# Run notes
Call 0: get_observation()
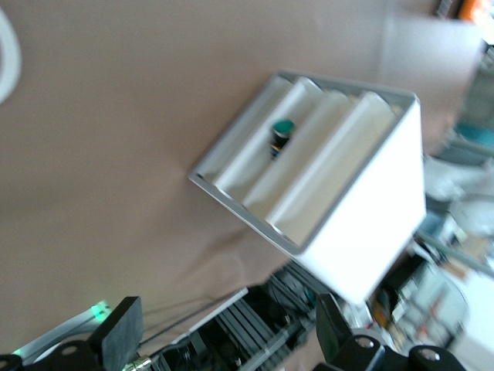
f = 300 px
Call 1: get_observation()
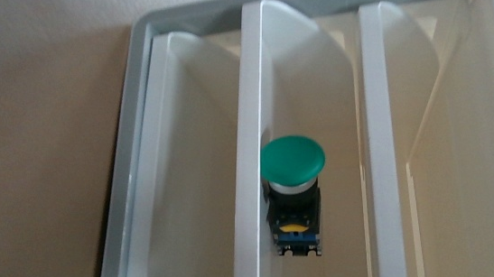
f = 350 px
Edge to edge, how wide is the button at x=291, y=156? 3.4cm
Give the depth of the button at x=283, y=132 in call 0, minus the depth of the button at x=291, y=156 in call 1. 33.2cm
